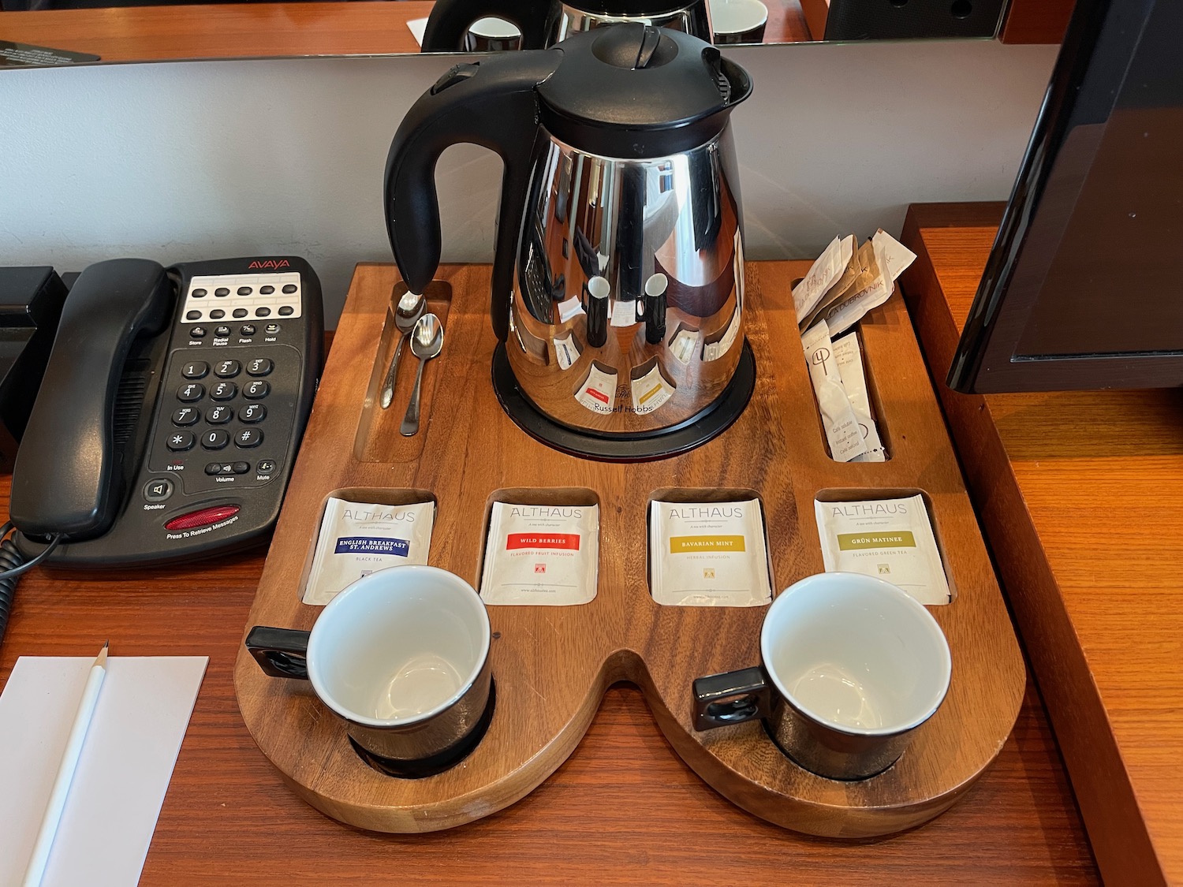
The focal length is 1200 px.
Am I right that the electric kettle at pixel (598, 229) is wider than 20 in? No
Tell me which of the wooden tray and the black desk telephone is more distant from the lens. The black desk telephone
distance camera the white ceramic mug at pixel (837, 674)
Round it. 24 in
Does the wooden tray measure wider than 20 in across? No
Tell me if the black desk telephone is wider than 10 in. No
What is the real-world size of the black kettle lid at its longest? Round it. 4 in
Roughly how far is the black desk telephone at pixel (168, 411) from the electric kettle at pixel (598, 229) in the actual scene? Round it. 11 in
